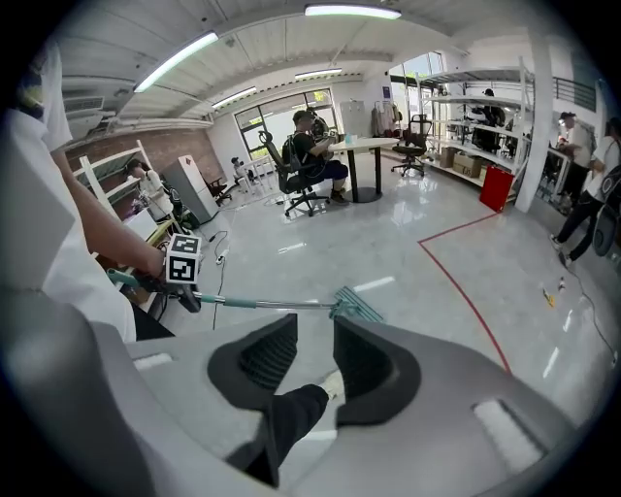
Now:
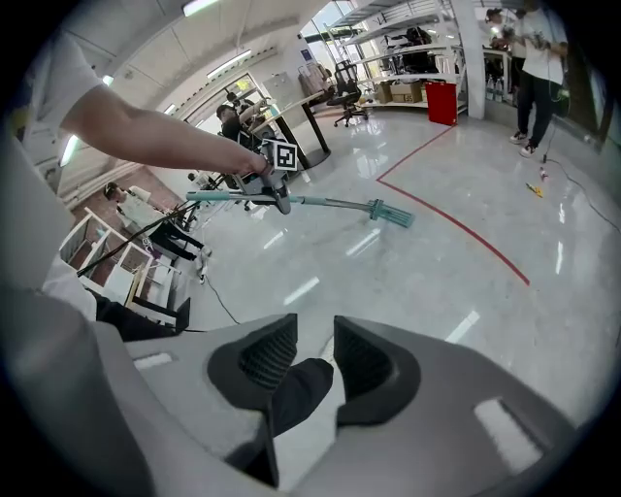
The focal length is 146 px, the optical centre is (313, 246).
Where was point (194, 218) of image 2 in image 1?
[229, 197]
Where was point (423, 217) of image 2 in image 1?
[448, 293]
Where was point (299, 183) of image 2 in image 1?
[343, 213]
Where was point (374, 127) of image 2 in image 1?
[424, 185]
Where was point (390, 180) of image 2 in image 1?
[430, 246]
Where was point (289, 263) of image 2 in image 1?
[312, 286]
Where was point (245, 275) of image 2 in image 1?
[263, 277]
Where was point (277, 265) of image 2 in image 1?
[299, 282]
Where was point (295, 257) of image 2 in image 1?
[319, 283]
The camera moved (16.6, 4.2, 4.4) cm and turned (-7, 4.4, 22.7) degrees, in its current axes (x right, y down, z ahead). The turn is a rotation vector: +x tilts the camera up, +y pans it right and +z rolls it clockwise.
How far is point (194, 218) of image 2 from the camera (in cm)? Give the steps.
Match in image 1: (229, 197)
Lens distortion: too large to triangulate
Depth by eye ≈ 311.5 cm
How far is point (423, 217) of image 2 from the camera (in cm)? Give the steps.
Match in image 1: (448, 293)
Lens distortion: too large to triangulate
Depth by eye ≈ 74.4 cm
